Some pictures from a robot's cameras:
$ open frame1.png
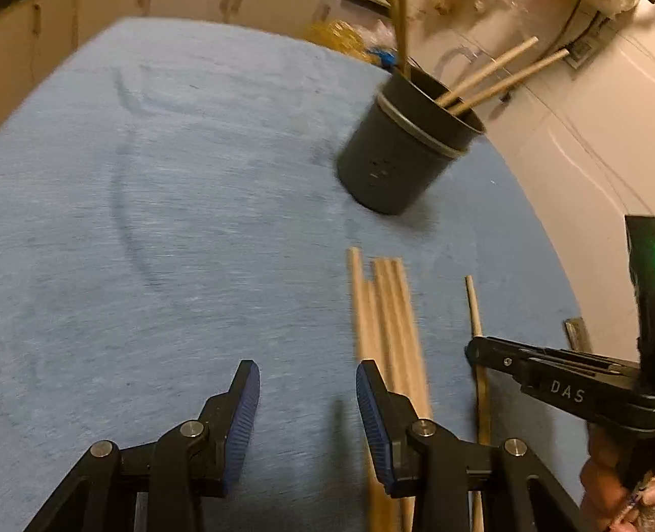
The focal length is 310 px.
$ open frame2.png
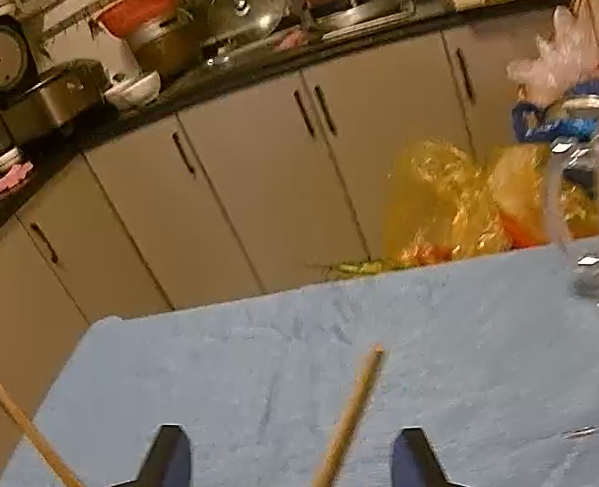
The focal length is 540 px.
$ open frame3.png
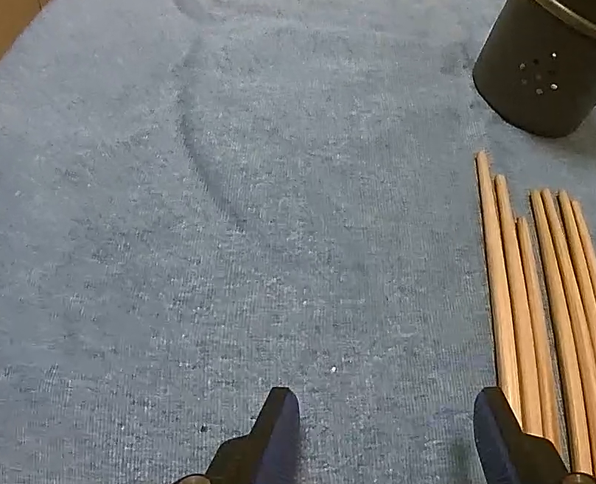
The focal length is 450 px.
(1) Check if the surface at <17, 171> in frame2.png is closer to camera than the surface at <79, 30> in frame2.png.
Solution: yep
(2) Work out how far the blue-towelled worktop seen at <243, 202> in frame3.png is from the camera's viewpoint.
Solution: ~7.2 in
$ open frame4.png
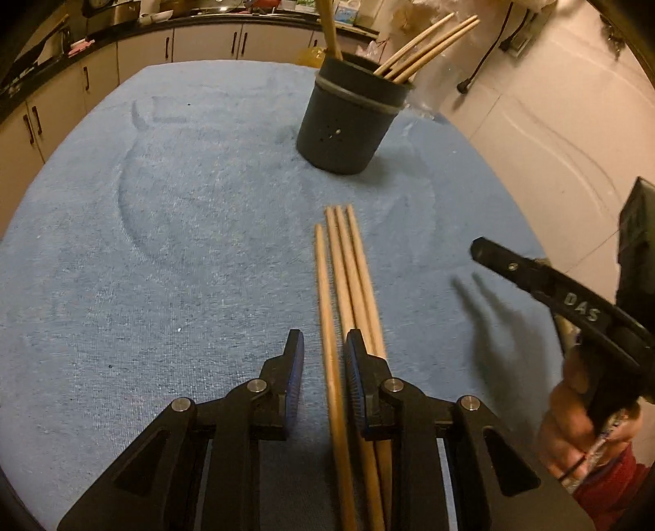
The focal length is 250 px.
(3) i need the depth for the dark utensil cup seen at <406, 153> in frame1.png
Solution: ~7.6 in
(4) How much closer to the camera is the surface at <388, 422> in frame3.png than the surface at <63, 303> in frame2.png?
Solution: 47.0 in
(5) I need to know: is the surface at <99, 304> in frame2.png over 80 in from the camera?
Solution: nope
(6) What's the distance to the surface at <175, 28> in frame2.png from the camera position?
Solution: ~63.6 in
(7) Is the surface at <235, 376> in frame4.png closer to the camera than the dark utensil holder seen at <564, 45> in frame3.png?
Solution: yep
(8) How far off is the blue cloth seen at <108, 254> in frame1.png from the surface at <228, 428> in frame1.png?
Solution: ~4.6 in
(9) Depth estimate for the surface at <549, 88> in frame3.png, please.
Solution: ~7.8 in
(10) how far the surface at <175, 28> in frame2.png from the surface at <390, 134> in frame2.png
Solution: ~31.6 in
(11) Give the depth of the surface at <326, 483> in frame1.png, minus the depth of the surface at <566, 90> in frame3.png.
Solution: -2.9 in
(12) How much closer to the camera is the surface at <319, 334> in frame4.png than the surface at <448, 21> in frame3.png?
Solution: 5.7 in
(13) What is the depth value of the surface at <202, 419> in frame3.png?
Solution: ~5.3 in
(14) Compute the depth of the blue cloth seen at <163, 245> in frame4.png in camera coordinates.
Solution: ~5.2 in
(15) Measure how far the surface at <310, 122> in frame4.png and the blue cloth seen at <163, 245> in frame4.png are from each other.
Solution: ~5.9 in
